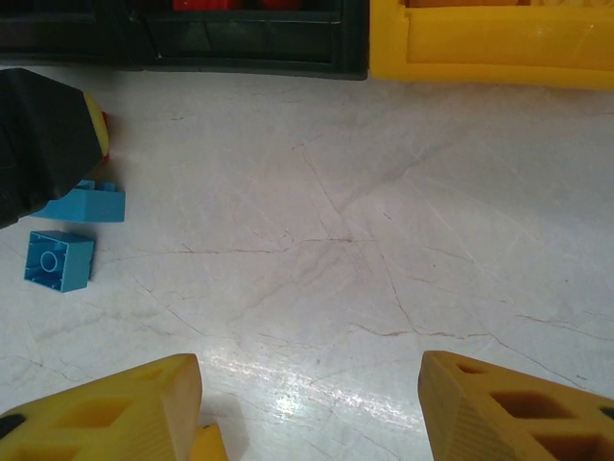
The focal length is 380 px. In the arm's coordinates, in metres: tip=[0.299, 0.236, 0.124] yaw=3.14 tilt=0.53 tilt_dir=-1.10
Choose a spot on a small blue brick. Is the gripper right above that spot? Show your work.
Small blue brick: pixel (59, 259)
Spot straight below the gripper: (361, 298)
Error right in the image ≈ -0.182 m
Error up in the image ≈ 0.021 m
Image right, in the arm's axes = (cos(yaw), sin(yaw)) = (cos(3.14), sin(3.14)) = (-1.000, 0.002)
Image up, in the arm's axes = (-sin(yaw), cos(yaw)) = (-0.002, -1.000)
Move = error right * image right + error up * image up = -0.182 * (-1.000, 0.002) + 0.021 * (-0.002, -1.000) = (0.182, -0.021) m
New position = tip + move = (0.299, 0.236) + (0.182, -0.021) = (0.481, 0.215) m
Length of the move = sqrt(0.182^2 + (-0.021)^2) = 0.183 m
Lined up (within 0.02 m)? 0.183 >= 0.02, so no
